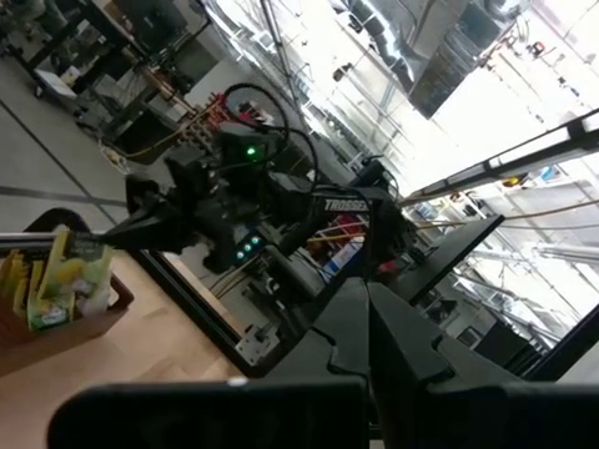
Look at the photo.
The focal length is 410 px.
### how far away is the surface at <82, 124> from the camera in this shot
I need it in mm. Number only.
3565

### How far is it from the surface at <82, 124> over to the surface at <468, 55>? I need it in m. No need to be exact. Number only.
3.10

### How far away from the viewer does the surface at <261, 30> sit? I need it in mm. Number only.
4169

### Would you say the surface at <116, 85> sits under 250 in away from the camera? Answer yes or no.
yes

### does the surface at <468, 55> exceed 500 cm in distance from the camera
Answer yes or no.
no

